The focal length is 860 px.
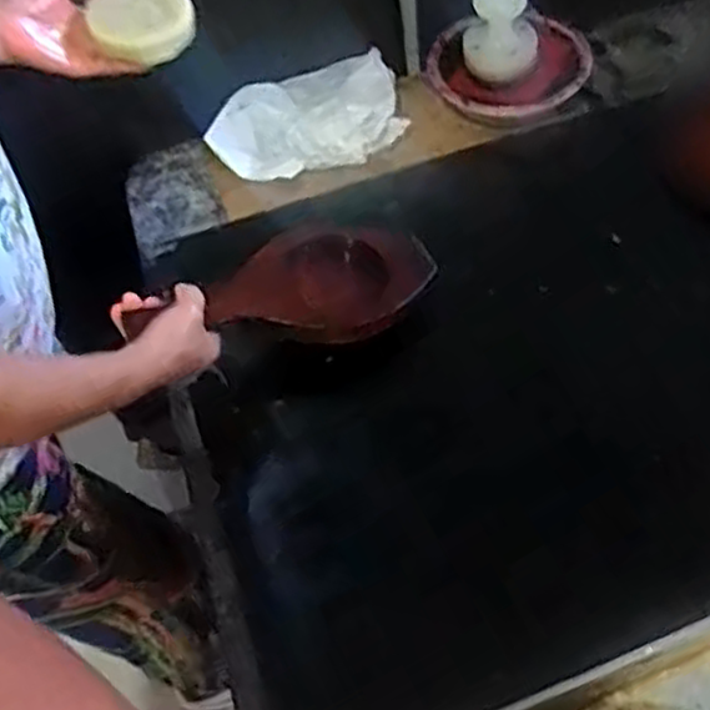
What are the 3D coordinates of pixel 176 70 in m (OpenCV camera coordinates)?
(-0.193, -0.310, 0.978)

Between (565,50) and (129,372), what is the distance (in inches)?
25.22

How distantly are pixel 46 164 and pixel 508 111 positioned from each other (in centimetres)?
52.0

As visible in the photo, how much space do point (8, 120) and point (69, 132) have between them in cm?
6.7

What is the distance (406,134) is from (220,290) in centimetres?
33.0

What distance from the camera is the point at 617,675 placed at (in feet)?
2.011

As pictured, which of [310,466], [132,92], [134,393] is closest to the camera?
[134,393]

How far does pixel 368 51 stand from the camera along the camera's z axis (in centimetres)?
107.5

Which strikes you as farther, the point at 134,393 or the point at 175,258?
the point at 175,258

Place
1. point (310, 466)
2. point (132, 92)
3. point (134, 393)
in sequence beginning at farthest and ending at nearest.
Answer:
point (132, 92) > point (310, 466) > point (134, 393)

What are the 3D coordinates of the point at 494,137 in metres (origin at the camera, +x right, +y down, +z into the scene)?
(0.164, -0.250, 1.002)

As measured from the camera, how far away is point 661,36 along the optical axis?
3.631 ft

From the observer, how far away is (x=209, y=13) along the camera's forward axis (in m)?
0.991

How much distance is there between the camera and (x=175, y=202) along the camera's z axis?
41.14 inches

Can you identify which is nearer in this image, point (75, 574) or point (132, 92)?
point (75, 574)

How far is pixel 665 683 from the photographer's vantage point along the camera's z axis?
0.639m

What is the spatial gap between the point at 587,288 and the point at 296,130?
39.6cm

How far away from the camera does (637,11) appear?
1098mm

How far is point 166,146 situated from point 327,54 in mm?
224

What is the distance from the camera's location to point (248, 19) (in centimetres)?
100.6

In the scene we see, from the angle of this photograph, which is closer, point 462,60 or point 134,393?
point 134,393

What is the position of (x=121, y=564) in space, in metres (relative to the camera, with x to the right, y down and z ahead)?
(-0.244, 0.222, 0.912)

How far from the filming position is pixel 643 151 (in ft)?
3.041
